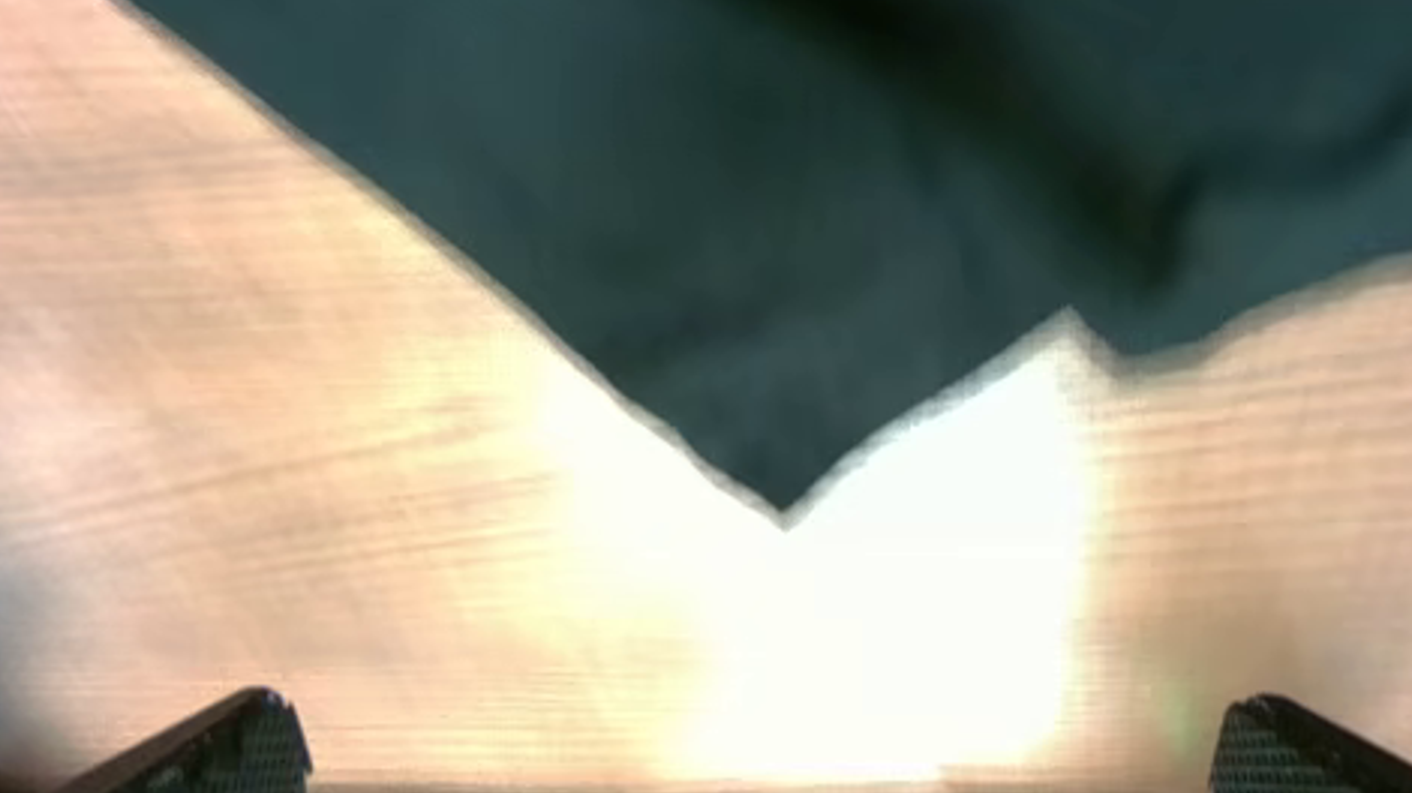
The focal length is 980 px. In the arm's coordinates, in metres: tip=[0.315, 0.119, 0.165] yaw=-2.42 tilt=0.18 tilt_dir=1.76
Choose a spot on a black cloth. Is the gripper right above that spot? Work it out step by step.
Black cloth: pixel (821, 106)
Going straight down, the gripper lands at: (825, 165)
Offset right in the picture ≈ -0.002 m
Offset up in the picture ≈ 0.013 m
Picture right, in the arm's axes = (cos(yaw), sin(yaw)) = (cos(-2.42), sin(-2.42)) = (-0.751, -0.661)
Picture up, in the arm's axes = (-sin(yaw), cos(yaw)) = (0.661, -0.751)
Move = offset right × picture right + offset up × picture up = -0.002 × (-0.751, -0.661) + 0.013 × (0.661, -0.751) = (0.010, -0.008) m
Goal = tip + move = (0.315, 0.119) + (0.010, -0.008) = (0.325, 0.111) m
Distance to move = √(0.010² + (-0.008)²) = 0.013 m
Lined up (within 0.02 m)? 0.013 < 0.02, so yes
